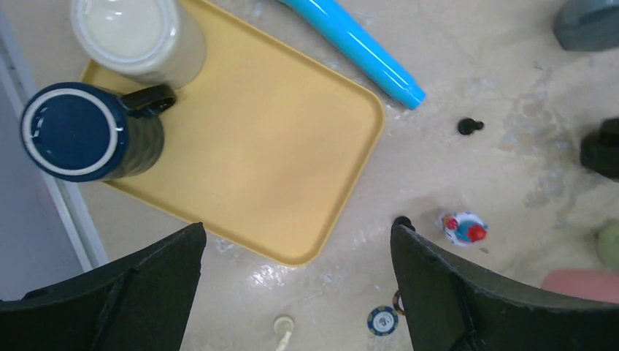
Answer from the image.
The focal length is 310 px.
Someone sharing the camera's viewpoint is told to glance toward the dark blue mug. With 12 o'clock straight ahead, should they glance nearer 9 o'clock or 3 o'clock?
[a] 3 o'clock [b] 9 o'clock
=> [b]
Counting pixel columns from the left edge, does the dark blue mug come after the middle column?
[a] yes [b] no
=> [b]
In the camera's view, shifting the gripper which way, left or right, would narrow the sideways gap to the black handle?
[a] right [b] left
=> [b]
